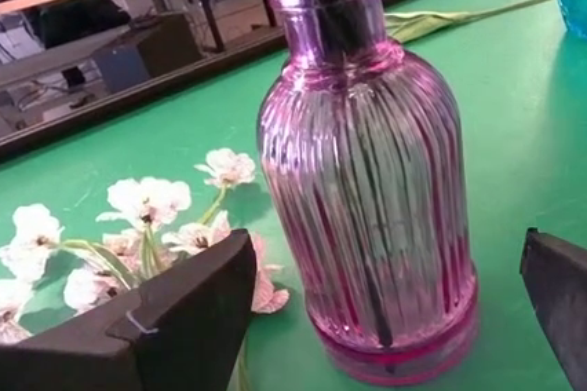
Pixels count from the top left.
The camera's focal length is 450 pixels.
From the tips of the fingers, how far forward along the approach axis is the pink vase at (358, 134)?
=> 0.9 cm
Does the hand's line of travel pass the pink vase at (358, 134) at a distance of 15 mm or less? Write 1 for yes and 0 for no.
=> 0
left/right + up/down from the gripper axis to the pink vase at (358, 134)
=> left by 0.9 cm; up by 2.7 cm
